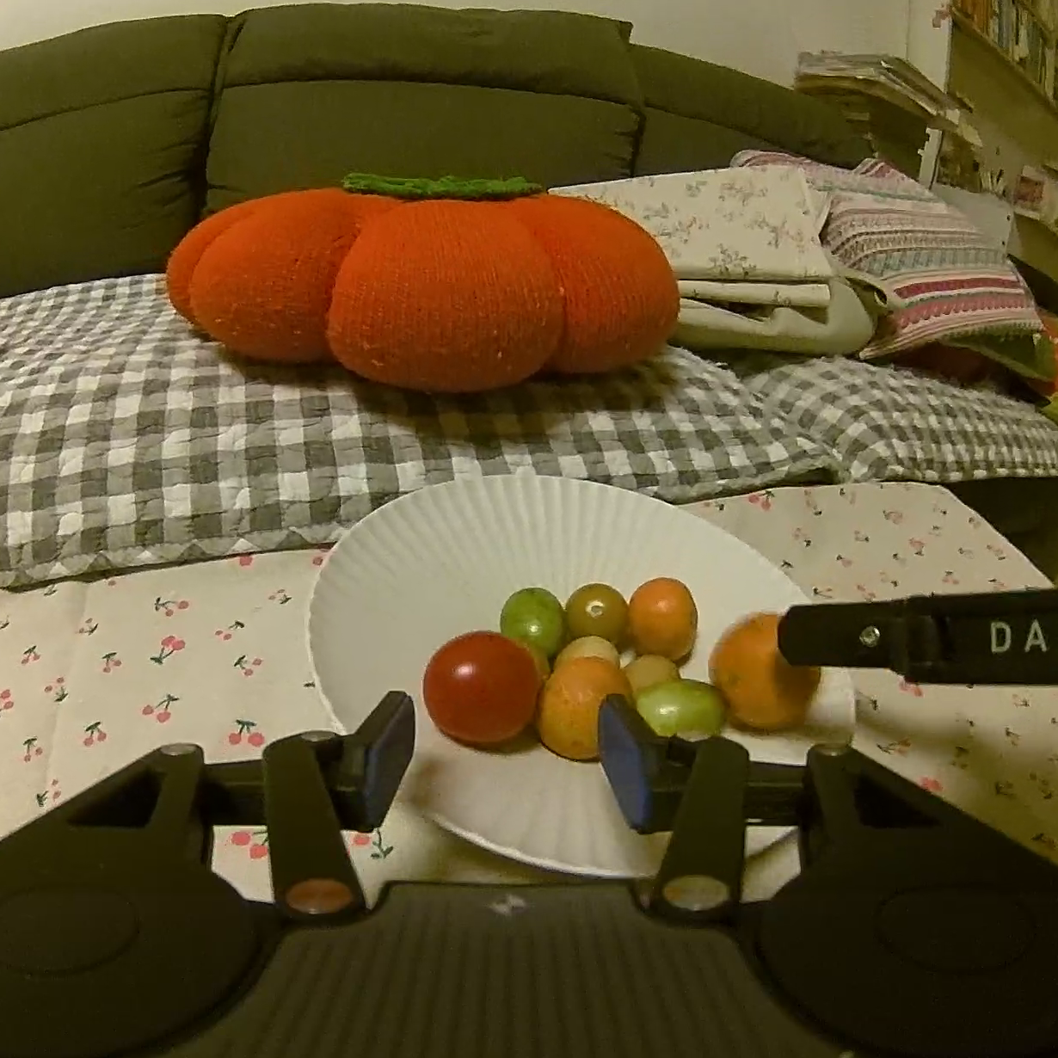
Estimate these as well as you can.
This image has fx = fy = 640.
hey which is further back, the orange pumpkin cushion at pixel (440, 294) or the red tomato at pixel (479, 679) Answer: orange pumpkin cushion
